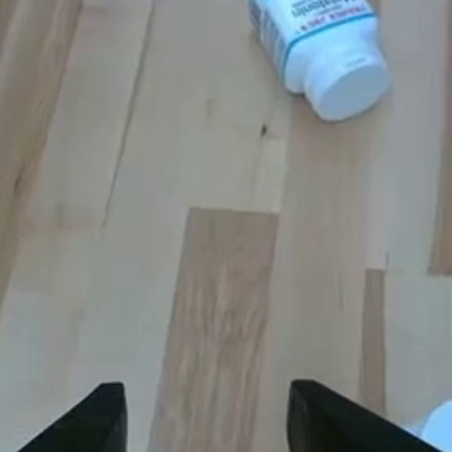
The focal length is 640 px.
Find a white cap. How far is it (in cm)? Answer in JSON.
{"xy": [348, 77], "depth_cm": 30.8}
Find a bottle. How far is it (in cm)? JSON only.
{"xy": [313, 18], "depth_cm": 31.5}
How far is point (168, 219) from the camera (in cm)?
33.2
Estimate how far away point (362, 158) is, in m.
0.327
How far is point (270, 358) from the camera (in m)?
0.298
